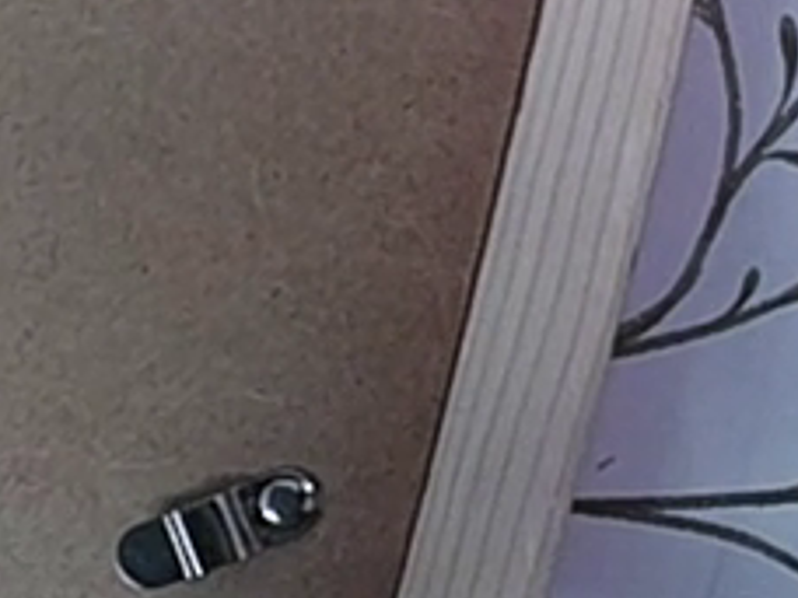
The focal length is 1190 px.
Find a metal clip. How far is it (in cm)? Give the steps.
Position in the image: (250, 515)
Edges: (121, 566), (320, 489)
Span in the image = √((320 - 121)² + (566 - 489)²) = 213 px
Actual span ≈ 2.4 cm
Depth = focal length × actual span / span in the image = 1190 × 2.4 / 213 = 13.4 cm
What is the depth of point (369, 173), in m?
0.128
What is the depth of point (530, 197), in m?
0.119
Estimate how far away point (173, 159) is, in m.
0.133
